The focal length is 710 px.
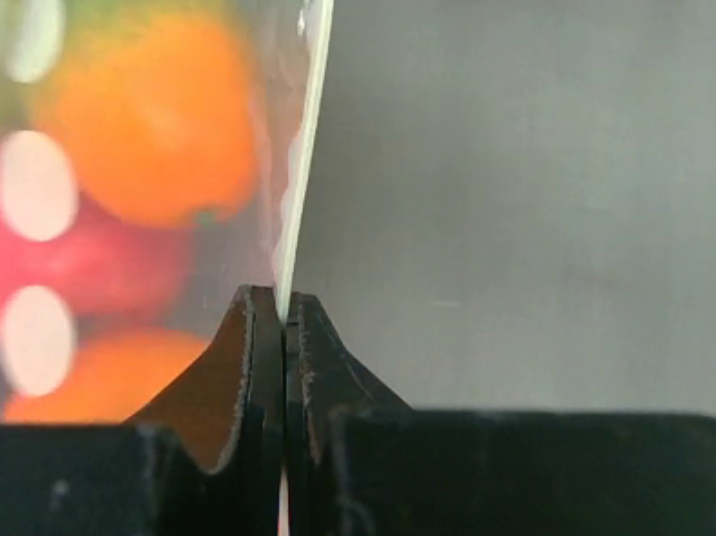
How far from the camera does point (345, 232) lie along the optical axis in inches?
12.31

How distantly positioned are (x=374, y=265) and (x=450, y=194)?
45 mm

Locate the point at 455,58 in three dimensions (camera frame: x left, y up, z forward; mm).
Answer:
(-40, 87, 294)

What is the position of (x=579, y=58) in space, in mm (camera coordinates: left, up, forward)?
(-89, 84, 288)

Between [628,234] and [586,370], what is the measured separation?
5.9 cm

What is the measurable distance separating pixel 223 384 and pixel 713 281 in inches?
10.17

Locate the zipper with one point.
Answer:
(314, 51)

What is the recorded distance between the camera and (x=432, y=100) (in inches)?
11.75

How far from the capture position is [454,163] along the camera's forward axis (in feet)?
0.990

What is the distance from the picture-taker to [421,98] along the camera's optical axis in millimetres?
299

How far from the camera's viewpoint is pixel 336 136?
12.02 inches

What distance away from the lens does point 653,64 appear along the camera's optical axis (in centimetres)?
28.5

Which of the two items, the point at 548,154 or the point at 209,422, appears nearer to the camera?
the point at 209,422

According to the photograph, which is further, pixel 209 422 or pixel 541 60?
pixel 541 60

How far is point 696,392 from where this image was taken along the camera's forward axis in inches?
12.00

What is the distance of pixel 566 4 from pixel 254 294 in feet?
0.689

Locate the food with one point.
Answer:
(160, 113)

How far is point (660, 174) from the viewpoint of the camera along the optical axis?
0.292 metres
